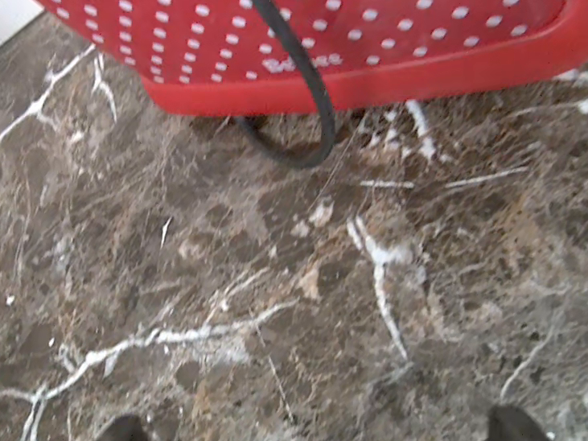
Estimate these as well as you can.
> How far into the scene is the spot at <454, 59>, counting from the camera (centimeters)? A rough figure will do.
Maybe 25 cm.
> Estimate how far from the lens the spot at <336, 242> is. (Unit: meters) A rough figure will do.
The camera is 0.29 m from the spot at <336, 242>.
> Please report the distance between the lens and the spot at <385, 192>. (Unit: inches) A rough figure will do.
The camera is 11 in from the spot at <385, 192>.
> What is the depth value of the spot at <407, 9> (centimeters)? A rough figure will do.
I'd estimate 22 cm.
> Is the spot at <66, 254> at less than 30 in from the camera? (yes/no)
Yes
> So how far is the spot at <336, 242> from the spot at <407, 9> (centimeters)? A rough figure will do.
It comes to 12 cm.
